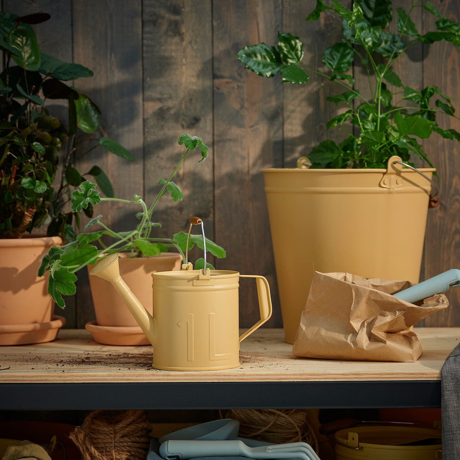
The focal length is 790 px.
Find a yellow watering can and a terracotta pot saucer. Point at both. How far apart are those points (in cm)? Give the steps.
Yellow watering can: at (190, 313), depth ≈ 97.8 cm
Terracotta pot saucer: at (117, 334), depth ≈ 112.6 cm
Gap in the image plane ≈ 12.1 cm
Depth gap = 112.6 − 97.8 = 14.8 cm
Straight-line distance = √(gap in the image plane² + depth gap²) = √(12.1² + 14.8²) = 19.1 cm
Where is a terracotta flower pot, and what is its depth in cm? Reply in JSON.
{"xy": [116, 309], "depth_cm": 112.4}
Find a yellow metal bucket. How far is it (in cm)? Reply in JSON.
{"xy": [344, 227], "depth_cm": 110.7}
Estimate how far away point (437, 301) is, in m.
1.02
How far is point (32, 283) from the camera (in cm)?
113.4
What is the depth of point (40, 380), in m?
0.96
